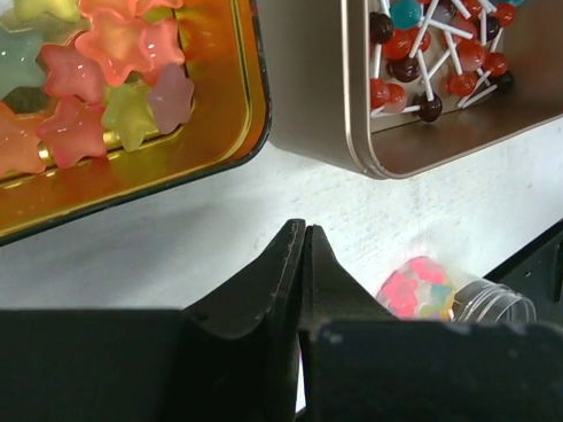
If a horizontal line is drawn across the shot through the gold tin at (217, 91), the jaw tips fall below it.
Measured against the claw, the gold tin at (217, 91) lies left.
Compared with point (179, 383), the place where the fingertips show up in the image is higher.
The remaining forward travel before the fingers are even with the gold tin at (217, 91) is 3.3 centimeters.
